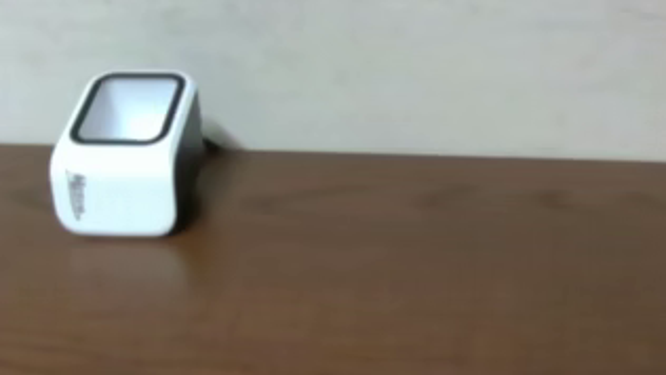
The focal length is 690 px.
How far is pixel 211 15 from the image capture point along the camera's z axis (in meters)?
0.582

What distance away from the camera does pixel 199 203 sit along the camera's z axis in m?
0.539

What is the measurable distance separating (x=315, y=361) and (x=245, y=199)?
8.11 inches

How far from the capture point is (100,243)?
48.9 centimetres

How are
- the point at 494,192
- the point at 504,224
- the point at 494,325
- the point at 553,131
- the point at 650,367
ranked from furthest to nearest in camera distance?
1. the point at 553,131
2. the point at 494,192
3. the point at 504,224
4. the point at 494,325
5. the point at 650,367

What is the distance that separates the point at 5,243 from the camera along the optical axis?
493 millimetres

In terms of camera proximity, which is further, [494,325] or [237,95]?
[237,95]

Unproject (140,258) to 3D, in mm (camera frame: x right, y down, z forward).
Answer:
(-130, 49, 469)

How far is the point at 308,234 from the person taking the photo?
0.489m

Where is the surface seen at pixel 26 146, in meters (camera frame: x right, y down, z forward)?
(-0.285, -0.037, 0.655)

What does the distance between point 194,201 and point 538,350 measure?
294 mm

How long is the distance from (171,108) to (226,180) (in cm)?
9.3

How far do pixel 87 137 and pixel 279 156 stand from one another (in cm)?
17.6

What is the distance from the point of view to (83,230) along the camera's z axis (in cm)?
49.2

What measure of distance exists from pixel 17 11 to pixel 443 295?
0.437m

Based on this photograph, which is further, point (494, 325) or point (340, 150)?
point (340, 150)

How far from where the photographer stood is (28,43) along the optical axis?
61.3 cm

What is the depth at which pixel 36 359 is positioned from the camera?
0.376m

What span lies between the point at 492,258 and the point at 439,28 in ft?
0.678

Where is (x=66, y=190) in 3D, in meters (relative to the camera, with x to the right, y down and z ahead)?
(-0.182, 0.003, 0.479)

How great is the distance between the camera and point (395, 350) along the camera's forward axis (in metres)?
0.370

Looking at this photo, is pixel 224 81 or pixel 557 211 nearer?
pixel 557 211

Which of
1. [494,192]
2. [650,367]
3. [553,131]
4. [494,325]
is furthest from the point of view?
[553,131]
